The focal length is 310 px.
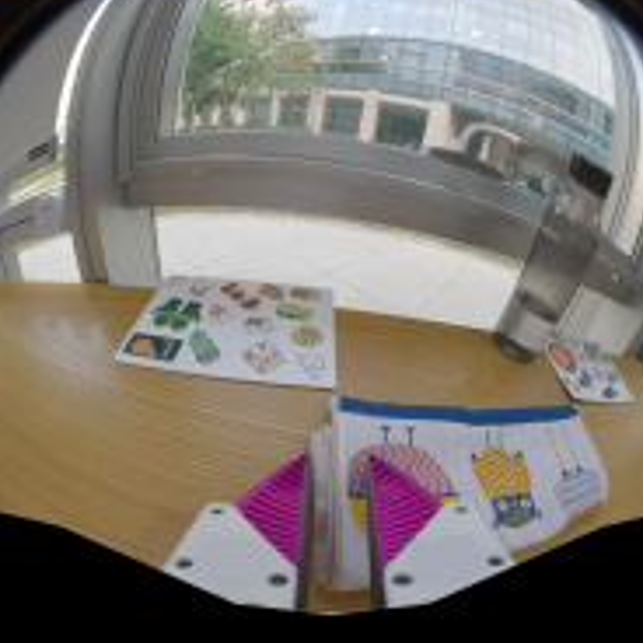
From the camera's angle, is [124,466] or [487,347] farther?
[487,347]

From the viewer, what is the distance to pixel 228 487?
171mm

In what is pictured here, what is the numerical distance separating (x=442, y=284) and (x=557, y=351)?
229.1cm

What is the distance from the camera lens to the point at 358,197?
329 mm

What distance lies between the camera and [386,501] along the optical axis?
101 mm

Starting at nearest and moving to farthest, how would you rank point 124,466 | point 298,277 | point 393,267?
point 124,466
point 298,277
point 393,267

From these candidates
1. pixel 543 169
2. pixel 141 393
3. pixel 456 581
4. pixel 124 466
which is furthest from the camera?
pixel 543 169

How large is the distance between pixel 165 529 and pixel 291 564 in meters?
0.131

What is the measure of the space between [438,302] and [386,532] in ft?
7.720

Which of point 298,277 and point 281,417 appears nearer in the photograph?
point 281,417

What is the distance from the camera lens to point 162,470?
0.171 metres

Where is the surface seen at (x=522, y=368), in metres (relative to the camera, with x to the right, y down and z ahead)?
(0.234, 0.052, 0.297)

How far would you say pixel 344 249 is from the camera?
107.45 inches

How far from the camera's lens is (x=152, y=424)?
19.7cm

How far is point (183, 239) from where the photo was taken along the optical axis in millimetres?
2596

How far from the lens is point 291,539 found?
0.253ft

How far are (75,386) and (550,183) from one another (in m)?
0.625

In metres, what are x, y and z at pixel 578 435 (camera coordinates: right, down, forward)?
(0.256, 0.110, 0.204)

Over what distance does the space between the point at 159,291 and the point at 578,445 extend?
19.14 inches

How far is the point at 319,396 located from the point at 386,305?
6.424 ft

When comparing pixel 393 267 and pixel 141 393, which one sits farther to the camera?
pixel 393 267

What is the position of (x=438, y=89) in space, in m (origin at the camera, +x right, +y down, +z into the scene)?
(0.143, -0.298, 0.277)

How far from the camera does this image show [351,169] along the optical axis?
0.993ft
